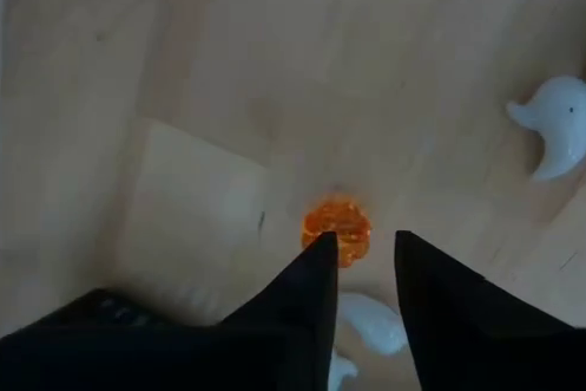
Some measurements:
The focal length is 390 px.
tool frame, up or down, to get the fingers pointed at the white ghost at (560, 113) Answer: up
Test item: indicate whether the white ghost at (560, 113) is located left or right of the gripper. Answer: right
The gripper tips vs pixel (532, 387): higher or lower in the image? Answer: higher
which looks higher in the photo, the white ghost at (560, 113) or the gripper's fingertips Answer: the white ghost at (560, 113)
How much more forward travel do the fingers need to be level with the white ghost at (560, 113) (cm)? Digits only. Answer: 1.1
